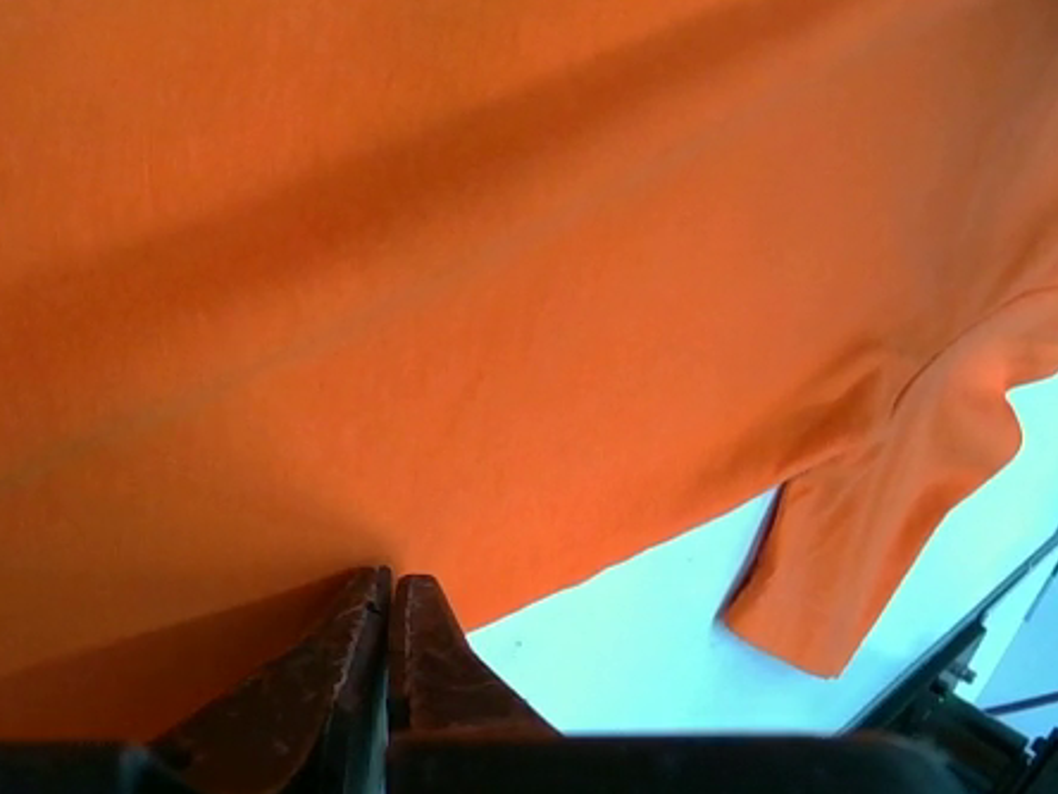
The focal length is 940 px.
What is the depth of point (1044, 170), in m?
0.271
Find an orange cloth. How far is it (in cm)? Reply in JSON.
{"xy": [165, 265], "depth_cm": 10.1}
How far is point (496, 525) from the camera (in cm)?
17.1
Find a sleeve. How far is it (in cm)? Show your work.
Position in the image: (854, 520)
Endpoints: (758, 647), (1044, 290)
Size in pixels = √((1044 − 758)² + (647 − 290)²) = 457 px
Physical size ≈ 15.2 cm
Depth = focal length × physical size ÷ size in pixels = 940 × 15.2 ÷ 457 = 31.3 cm
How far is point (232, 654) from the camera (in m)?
0.139
